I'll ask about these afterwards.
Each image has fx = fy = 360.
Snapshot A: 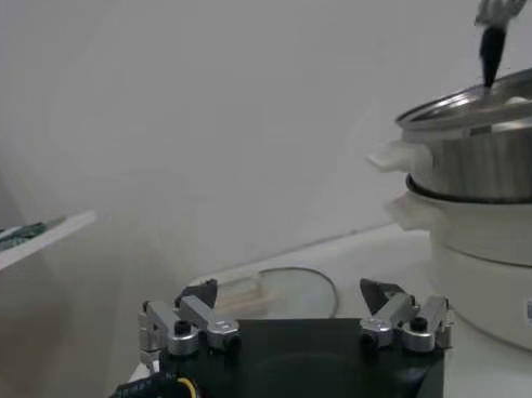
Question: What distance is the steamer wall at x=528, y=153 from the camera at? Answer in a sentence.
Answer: The camera depth at the steamer wall at x=528, y=153 is 24.3 cm.

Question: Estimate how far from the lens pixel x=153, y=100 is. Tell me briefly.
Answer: Pixel x=153, y=100 sits 68.5 cm from the camera.

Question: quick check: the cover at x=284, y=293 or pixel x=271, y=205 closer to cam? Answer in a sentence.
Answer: From the camera's viewpoint, the closer of the cover at x=284, y=293 and pixel x=271, y=205 is the cover at x=284, y=293.

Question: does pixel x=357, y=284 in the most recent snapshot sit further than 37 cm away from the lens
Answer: yes

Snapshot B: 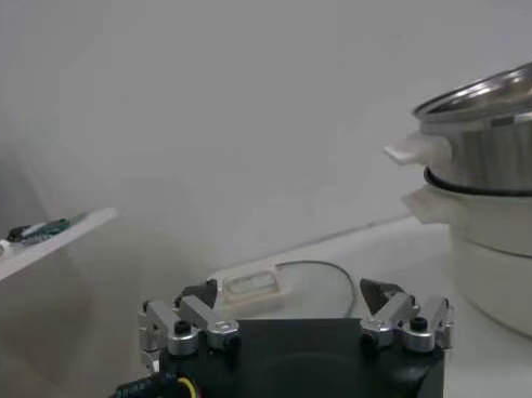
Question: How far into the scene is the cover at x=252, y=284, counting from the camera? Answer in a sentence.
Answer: The range from the camera to the cover at x=252, y=284 is 56.4 cm.

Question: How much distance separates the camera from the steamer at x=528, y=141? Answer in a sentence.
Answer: Along the camera's viewing axis, the steamer at x=528, y=141 is 24.5 cm out.

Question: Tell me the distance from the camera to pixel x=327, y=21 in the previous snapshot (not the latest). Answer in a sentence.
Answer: The range from the camera to pixel x=327, y=21 in the previous snapshot (not the latest) is 62.1 cm.

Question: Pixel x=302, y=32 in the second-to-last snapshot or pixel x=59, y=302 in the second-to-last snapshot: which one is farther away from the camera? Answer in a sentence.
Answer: Between pixel x=302, y=32 in the second-to-last snapshot and pixel x=59, y=302 in the second-to-last snapshot, the more distant from the lens is pixel x=59, y=302 in the second-to-last snapshot.

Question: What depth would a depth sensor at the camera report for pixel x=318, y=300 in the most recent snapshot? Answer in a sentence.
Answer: The camera depth at pixel x=318, y=300 in the most recent snapshot is 50.8 cm.

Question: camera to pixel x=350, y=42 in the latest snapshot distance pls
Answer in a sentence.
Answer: In camera coordinates, pixel x=350, y=42 in the latest snapshot has a depth of 62.2 cm.

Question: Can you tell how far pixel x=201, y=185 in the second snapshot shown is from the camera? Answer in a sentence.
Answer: Pixel x=201, y=185 in the second snapshot shown appears at a camera distance of 73.1 cm.

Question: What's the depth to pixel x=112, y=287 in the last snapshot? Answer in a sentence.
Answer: Pixel x=112, y=287 in the last snapshot is at a depth of 82.5 cm.

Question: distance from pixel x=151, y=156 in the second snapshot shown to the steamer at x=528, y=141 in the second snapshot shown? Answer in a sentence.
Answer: A string stretched from pixel x=151, y=156 in the second snapshot shown to the steamer at x=528, y=141 in the second snapshot shown would measure 64.2 cm.

